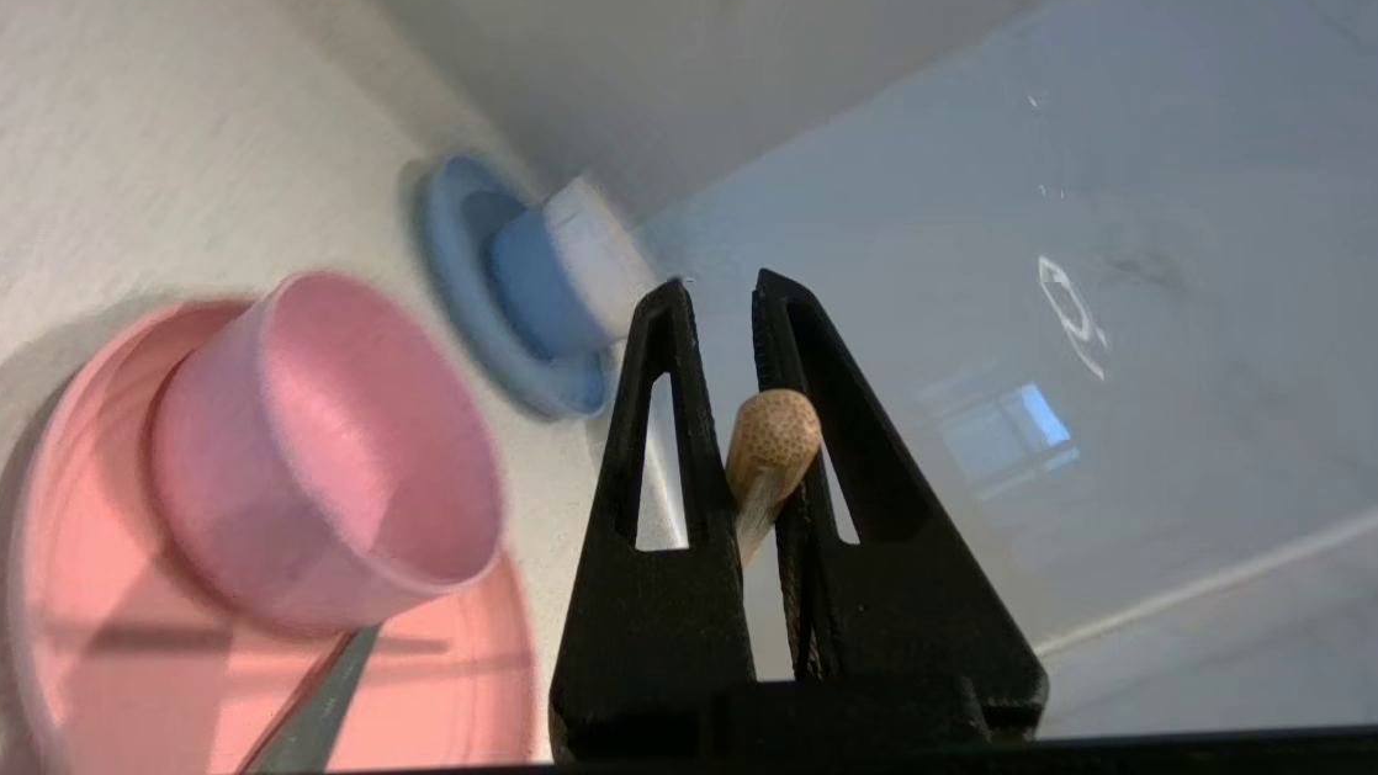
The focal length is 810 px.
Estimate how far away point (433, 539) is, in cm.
26.6
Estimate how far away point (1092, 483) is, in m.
0.425
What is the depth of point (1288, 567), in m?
0.372
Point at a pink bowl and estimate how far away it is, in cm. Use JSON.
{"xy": [307, 508], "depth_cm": 19.8}
